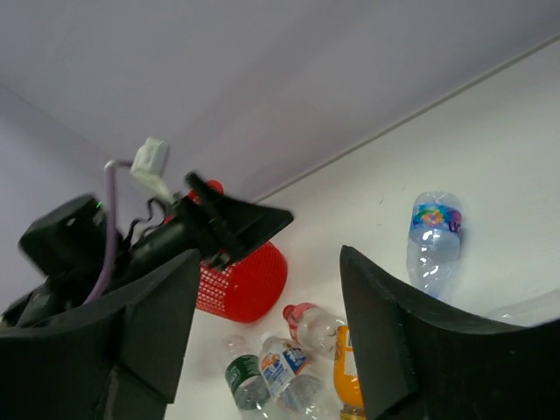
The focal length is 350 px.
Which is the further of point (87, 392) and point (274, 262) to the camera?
point (274, 262)

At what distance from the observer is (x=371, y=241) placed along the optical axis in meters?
0.59

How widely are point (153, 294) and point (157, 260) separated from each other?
248mm

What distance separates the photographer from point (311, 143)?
2.825 feet

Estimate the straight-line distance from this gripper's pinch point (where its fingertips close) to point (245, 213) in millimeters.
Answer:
205

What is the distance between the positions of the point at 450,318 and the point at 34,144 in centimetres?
104.5

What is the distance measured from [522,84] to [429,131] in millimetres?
160

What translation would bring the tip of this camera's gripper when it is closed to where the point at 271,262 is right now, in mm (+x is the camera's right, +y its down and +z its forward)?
(-14, 76, 522)

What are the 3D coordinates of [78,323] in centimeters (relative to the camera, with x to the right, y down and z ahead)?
(-4.3, 2.4, 7.3)

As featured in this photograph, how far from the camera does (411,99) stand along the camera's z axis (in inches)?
28.49

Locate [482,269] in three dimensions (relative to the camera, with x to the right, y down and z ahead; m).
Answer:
(0.252, 0.071, 0.430)

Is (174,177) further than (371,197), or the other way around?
(174,177)

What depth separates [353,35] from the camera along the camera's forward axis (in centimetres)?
65.0

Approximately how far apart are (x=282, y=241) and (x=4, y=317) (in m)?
0.54

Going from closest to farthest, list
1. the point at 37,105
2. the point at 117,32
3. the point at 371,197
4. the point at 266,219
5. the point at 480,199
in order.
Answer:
the point at 266,219 < the point at 480,199 < the point at 371,197 < the point at 117,32 < the point at 37,105

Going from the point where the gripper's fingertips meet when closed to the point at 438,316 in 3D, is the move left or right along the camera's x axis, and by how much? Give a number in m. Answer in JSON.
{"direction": "right", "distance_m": 0.040}

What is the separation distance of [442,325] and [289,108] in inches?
30.56

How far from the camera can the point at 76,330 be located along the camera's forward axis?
0.07m

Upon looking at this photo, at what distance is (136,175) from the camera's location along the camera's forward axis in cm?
34.5

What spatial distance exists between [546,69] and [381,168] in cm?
30.3

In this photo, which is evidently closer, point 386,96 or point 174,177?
point 386,96

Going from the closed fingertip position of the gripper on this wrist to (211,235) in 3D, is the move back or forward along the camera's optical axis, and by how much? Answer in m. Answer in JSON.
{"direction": "forward", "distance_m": 0.196}

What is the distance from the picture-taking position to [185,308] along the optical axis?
128 millimetres

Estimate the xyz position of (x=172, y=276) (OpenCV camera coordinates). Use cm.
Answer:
(-3.6, 2.1, 11.4)

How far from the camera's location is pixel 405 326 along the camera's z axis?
73mm

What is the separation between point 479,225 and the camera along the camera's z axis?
18.46 inches

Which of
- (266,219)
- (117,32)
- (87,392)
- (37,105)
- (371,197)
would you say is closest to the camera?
(87,392)
